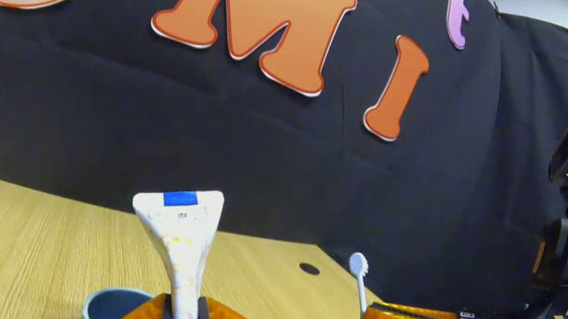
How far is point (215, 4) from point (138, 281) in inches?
23.99

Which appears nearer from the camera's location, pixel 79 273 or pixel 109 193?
pixel 79 273

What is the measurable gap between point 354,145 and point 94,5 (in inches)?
28.75

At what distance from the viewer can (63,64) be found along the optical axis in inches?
16.36

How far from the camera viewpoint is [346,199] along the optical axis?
88.2 centimetres

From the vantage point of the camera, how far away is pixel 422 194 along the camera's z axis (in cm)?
78.3

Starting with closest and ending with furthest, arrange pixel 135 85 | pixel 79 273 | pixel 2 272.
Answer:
pixel 2 272 < pixel 79 273 < pixel 135 85

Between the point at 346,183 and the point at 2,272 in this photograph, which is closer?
the point at 2,272

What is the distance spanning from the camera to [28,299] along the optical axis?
0.718 ft

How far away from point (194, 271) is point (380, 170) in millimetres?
850

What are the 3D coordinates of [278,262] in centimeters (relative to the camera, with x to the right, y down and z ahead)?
(-0.1, 28.2, 68.5)

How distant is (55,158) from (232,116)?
39.6 centimetres

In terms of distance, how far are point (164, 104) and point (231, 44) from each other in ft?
0.654

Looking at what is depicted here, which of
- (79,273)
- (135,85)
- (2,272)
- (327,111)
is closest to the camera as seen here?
(2,272)

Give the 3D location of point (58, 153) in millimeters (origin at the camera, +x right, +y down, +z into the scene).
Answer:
(-451, -19, 467)

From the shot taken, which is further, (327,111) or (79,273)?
(327,111)

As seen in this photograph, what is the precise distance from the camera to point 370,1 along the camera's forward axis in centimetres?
68.7

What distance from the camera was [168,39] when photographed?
0.501 m

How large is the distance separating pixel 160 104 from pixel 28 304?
47.2cm

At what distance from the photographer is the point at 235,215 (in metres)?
0.726

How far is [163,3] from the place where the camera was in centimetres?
46.7

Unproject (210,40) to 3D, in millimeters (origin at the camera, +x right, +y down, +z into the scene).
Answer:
(-132, -274, 540)

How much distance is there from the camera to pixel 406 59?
2.627ft
